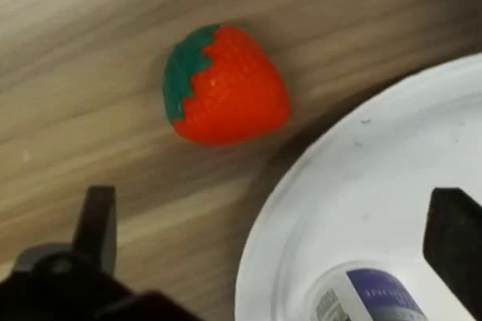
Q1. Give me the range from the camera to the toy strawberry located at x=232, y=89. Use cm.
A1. about 20.4 cm

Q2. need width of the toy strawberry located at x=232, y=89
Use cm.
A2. about 4.3 cm

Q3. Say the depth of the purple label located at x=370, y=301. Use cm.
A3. about 23.8 cm

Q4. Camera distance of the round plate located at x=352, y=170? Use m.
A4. about 0.245 m

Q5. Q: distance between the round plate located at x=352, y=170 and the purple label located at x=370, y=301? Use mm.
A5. about 54 mm

